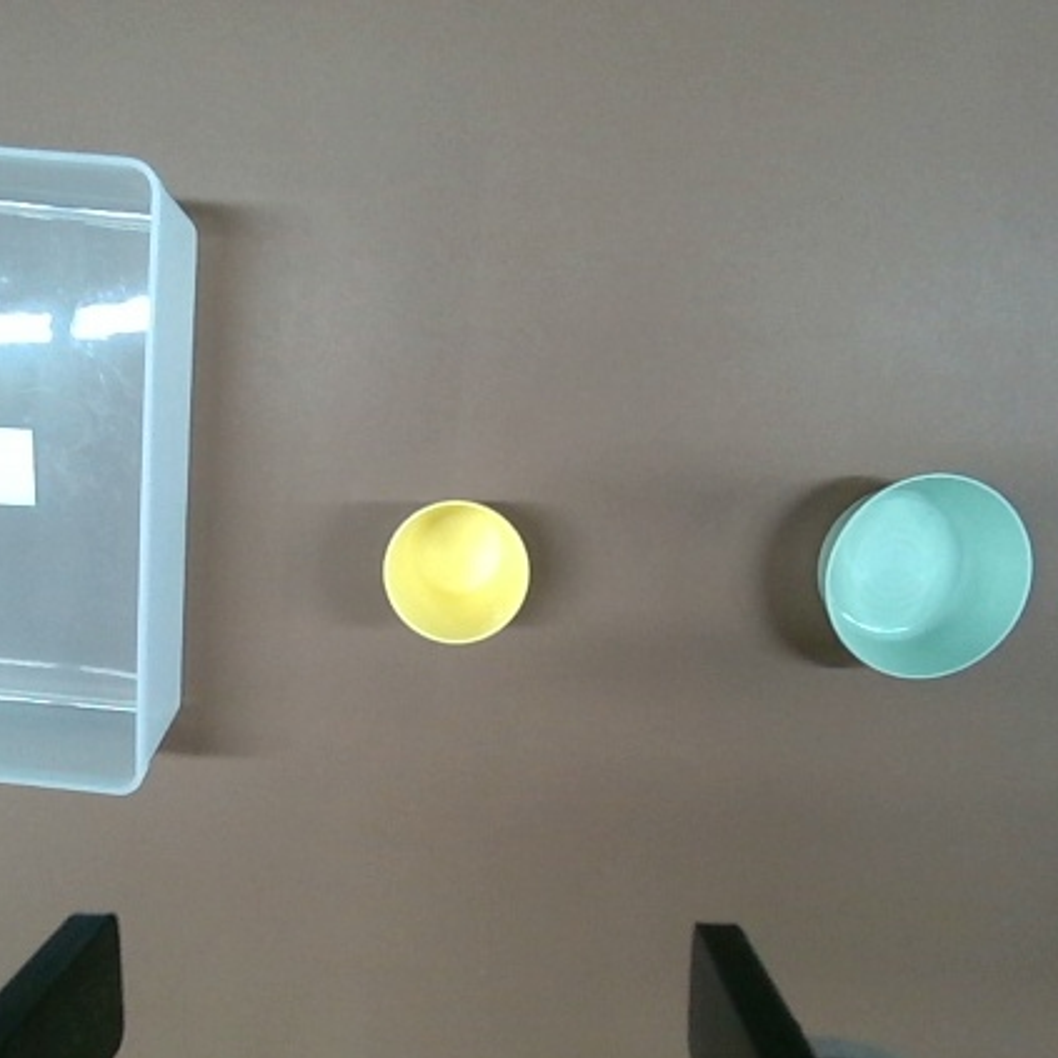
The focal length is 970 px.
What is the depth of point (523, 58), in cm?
53.7
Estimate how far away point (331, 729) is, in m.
0.620
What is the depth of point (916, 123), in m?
0.546
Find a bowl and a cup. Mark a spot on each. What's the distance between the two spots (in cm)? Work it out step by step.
Bowl: pixel (924, 576), depth ≈ 60.0 cm
Cup: pixel (456, 571), depth ≈ 59.3 cm
Difference in the image plane ≈ 29.1 cm
Depth difference = 60.0 - 59.3 = 0.7 cm
Total distance = √(difference in the image plane² + depth difference²) = √(29.1² + 0.7²) = 29.1 cm
